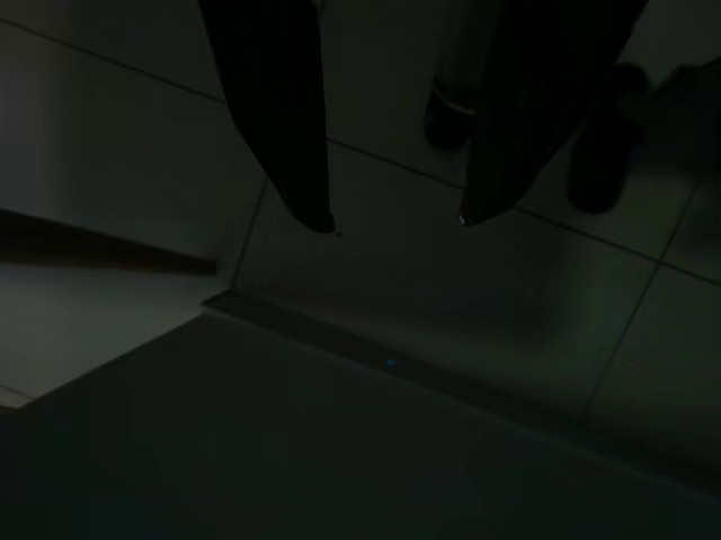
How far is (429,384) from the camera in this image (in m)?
0.630

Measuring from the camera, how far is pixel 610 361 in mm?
670

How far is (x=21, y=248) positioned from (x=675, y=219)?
772 mm

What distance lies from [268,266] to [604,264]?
19.35 inches

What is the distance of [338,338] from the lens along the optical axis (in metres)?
0.670

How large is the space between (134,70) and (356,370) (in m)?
0.548

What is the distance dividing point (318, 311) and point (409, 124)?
30.1 cm

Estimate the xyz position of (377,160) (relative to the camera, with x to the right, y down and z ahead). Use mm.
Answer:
(28, -165, 637)

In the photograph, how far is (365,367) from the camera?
59.7cm

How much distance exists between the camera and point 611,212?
626 mm

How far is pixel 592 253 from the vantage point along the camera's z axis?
637mm

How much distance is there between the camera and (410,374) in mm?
648

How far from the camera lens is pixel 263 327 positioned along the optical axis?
1.946 ft

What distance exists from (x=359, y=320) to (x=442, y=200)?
0.699ft

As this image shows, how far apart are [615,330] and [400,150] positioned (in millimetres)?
415

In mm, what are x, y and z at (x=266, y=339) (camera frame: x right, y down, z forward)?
(-116, 80, 565)

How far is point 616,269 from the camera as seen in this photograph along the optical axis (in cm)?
63.8

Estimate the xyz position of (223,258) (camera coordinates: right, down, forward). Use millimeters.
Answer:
(-206, -27, 682)
